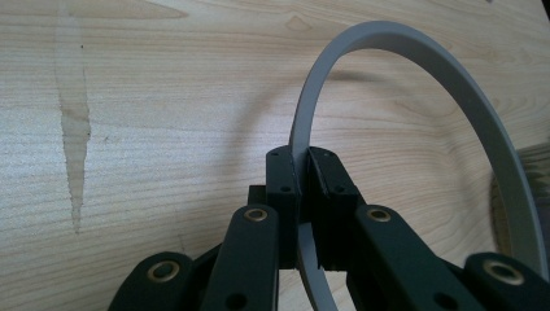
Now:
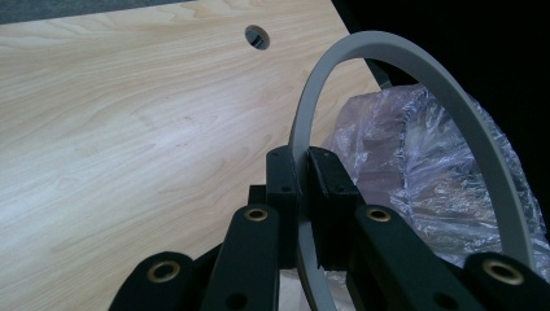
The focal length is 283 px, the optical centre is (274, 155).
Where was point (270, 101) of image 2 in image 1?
[496, 61]
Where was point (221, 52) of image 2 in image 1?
out of view
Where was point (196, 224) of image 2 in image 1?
[430, 171]
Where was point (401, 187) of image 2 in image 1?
moved
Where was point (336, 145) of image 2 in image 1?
moved
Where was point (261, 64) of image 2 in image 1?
[487, 16]
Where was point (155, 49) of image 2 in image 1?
out of view
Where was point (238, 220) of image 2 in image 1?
on the gripper
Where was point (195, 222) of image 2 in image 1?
[428, 167]
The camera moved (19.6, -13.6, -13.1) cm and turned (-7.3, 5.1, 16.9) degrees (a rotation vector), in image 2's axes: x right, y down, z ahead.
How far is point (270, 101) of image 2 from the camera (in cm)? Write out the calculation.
Match in image 1: (496, 61)
Lens distortion: small
Without the rotation = (496, 61) rotated by (7.3, -5.1, -16.9) degrees = (429, -32)
Parallax in x = 429 - 270 = 159 px
Pixels from centre = 429 - 274 = 155 px
Depth = (focal length · move right - pixels from centre · move ahead) / parallax = (283 · 19.6 - 155 · (-13.1)) / 159 = (5546.8 - (-2030.5)) / 159 = 7577.3 / 159 = 47.7 cm
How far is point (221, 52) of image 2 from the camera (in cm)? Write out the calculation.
Match in image 1: out of view, so can't triangulate
Depth by eye ≈ 44.8 cm
